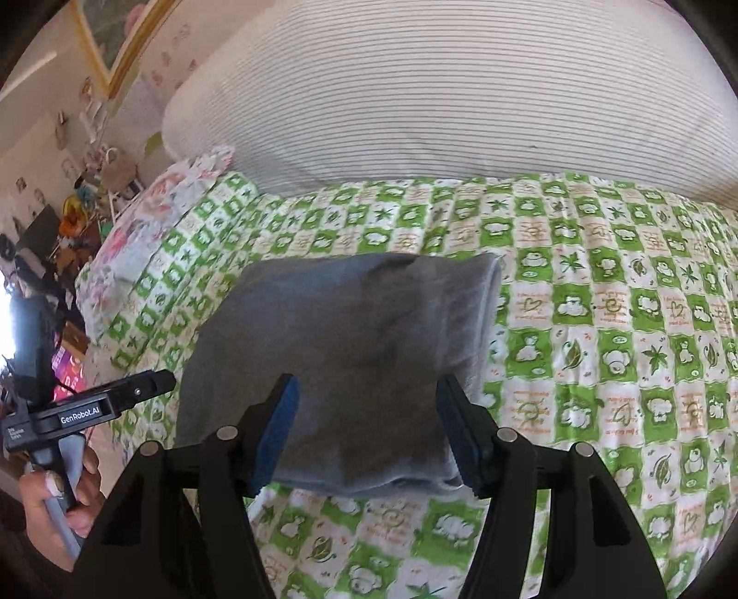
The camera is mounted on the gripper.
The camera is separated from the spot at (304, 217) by 424 millimetres.
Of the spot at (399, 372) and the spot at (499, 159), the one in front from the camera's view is the spot at (399, 372).
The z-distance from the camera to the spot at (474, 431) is 77 millimetres.
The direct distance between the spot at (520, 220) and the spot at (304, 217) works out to 311 millimetres.
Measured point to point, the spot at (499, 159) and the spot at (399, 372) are 383 millimetres apart.
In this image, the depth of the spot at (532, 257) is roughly 237 millimetres.
